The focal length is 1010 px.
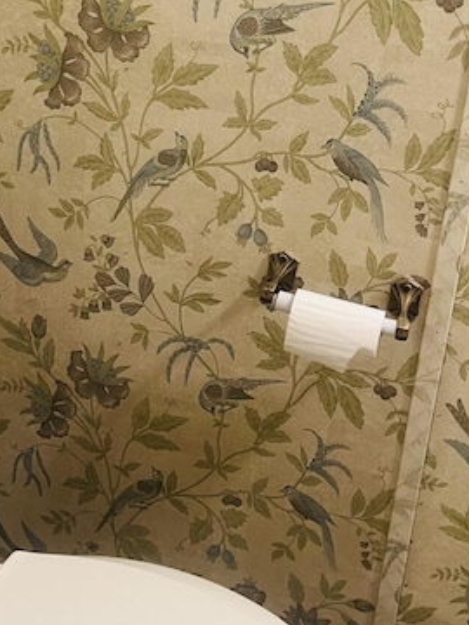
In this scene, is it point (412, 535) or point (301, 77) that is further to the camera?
point (412, 535)

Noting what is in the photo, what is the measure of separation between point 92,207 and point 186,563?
520mm

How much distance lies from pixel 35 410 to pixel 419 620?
1.87 feet

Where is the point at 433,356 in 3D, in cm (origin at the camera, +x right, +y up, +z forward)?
(23, -5, 120)

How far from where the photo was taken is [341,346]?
1130mm

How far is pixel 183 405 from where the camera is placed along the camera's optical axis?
132 centimetres

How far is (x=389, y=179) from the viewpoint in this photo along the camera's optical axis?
1121mm

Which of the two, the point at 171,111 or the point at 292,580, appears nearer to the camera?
the point at 171,111

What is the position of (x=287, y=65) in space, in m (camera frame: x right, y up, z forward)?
(0.06, 0.27, 1.09)

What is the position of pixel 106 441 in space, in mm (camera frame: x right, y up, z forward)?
(-171, -170, 1375)

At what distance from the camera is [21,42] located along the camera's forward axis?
45.5 inches

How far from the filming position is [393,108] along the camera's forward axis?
1.08 m

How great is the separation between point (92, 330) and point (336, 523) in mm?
394

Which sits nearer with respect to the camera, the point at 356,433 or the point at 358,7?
the point at 358,7

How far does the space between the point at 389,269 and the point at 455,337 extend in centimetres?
11

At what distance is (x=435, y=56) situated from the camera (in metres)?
1.05

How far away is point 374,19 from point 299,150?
0.55 ft

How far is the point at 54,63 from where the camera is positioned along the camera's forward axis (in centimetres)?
116

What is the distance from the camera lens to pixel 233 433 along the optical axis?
1314mm

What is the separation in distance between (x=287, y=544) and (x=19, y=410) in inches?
15.7

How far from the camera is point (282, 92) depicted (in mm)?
1106
